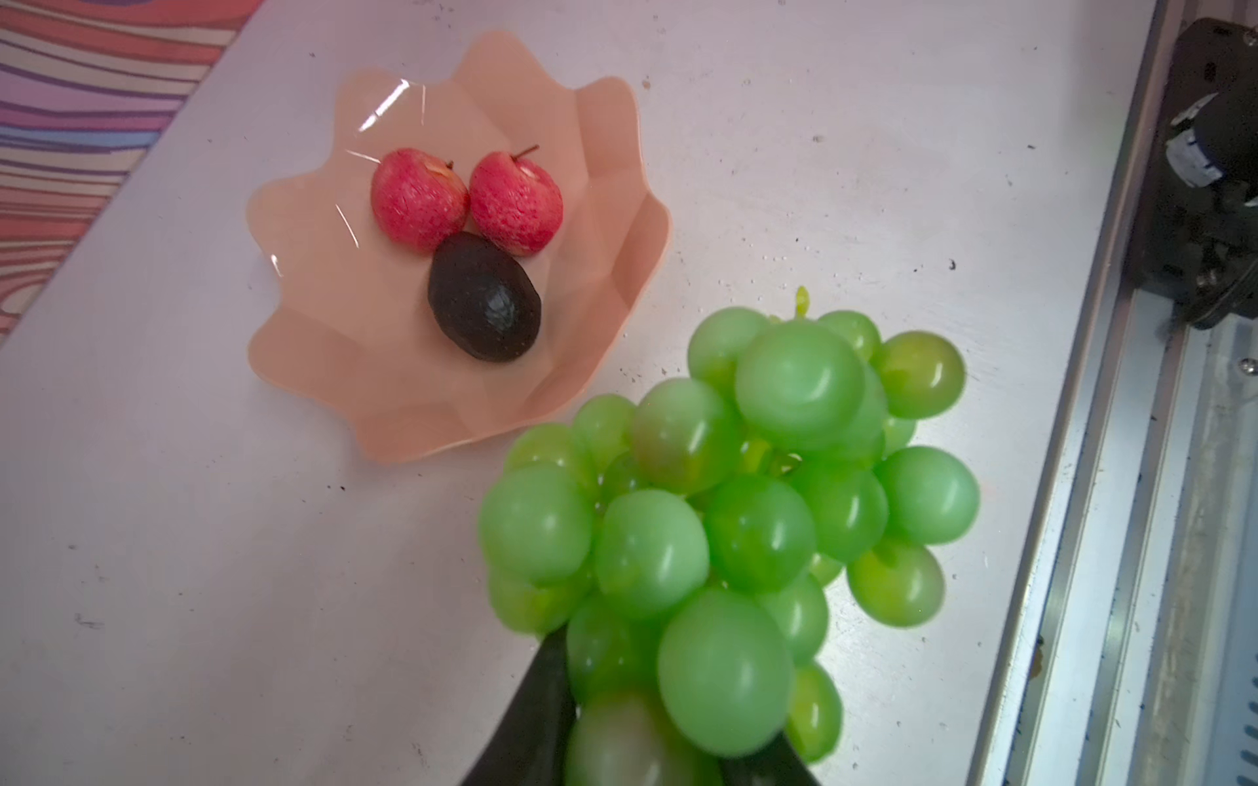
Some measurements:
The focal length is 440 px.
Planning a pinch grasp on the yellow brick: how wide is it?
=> This image doesn't seem to have a yellow brick in it.
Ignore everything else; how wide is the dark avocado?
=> Around 0.077 metres, I'd say.
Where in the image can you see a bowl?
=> column 326, row 354
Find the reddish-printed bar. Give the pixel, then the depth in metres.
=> I don't see any reddish-printed bar in this image.
